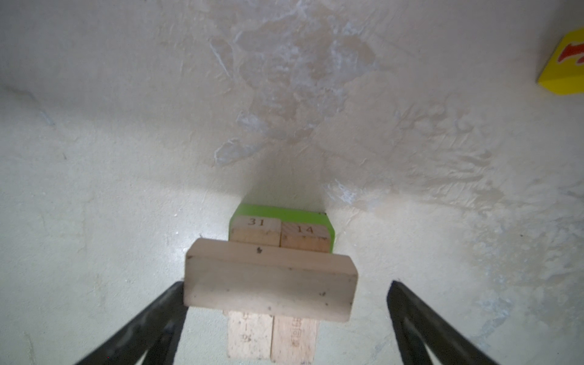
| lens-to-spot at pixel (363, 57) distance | 125 mm |
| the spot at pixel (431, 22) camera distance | 121 mm |
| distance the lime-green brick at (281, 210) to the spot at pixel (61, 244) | 159 mm |
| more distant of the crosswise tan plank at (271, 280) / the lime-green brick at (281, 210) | the lime-green brick |
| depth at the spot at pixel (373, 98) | 130 mm |
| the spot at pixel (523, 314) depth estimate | 167 mm |
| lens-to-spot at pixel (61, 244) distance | 146 mm |
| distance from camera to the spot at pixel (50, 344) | 164 mm |
